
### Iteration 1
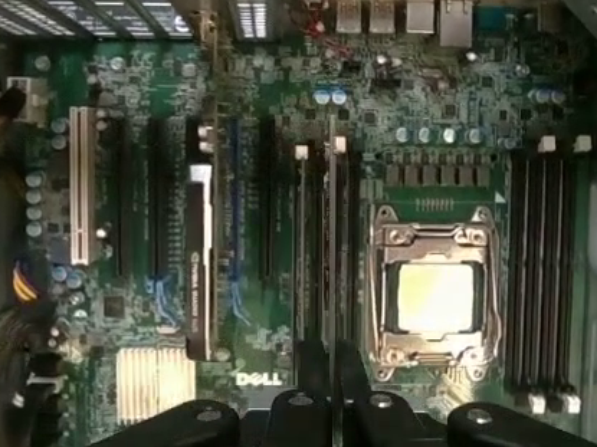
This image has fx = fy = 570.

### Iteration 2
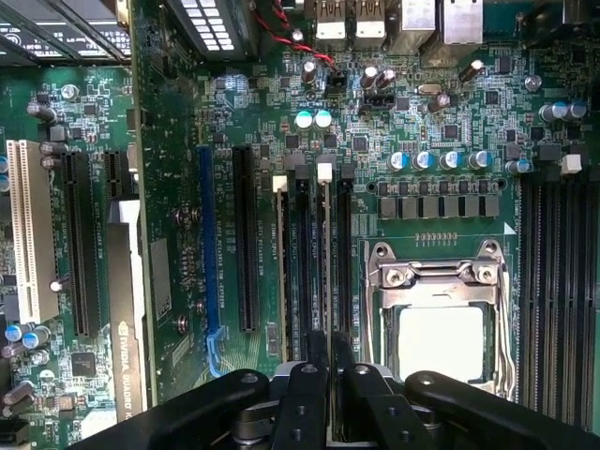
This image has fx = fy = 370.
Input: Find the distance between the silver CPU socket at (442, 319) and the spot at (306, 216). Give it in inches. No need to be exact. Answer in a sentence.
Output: In the real scene, the silver CPU socket at (442, 319) and the spot at (306, 216) are separated by 3 in, point to point.
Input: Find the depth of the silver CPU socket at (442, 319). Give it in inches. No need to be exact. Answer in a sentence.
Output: In camera coordinates, the silver CPU socket at (442, 319) has a depth of 7 in.
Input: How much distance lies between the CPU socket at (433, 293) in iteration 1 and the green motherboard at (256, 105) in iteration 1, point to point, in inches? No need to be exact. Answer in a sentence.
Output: The green motherboard at (256, 105) in iteration 1 lies at a distance from the CPU socket at (433, 293) in iteration 1 of about 6 in.
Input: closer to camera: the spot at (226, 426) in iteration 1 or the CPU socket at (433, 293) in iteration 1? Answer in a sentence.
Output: Comparing the spot at (226, 426) in iteration 1 with the CPU socket at (433, 293) in iteration 1, the nearer to the camera is the spot at (226, 426) in iteration 1.
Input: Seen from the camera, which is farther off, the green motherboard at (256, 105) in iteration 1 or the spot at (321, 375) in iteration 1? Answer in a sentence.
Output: From the camera's viewpoint, the farther of the green motherboard at (256, 105) in iteration 1 and the spot at (321, 375) in iteration 1 is the green motherboard at (256, 105) in iteration 1.
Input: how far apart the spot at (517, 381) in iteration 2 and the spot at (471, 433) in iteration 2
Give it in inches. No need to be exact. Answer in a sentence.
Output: The distance from the spot at (517, 381) in iteration 2 to the spot at (471, 433) in iteration 2 is 5 in.
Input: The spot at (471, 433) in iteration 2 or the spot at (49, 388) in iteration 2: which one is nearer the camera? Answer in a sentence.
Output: Weighing the spot at (471, 433) in iteration 2 against the spot at (49, 388) in iteration 2 for camera distance, the nearer is the spot at (471, 433) in iteration 2.
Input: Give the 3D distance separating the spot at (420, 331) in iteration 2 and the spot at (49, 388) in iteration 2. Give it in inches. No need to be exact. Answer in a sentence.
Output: A straight line from the spot at (420, 331) in iteration 2 to the spot at (49, 388) in iteration 2 would be 8 in long.
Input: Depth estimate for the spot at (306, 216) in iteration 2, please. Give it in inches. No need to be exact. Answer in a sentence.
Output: The spot at (306, 216) in iteration 2 is at a depth of 7 in.
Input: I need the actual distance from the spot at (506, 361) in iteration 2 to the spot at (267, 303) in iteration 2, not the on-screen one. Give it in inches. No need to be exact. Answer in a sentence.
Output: In the real scene, the spot at (506, 361) in iteration 2 and the spot at (267, 303) in iteration 2 are separated by 5 in, point to point.
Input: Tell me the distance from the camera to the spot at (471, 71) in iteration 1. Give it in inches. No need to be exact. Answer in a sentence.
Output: The spot at (471, 71) in iteration 1 appears at a camera distance of 13 in.
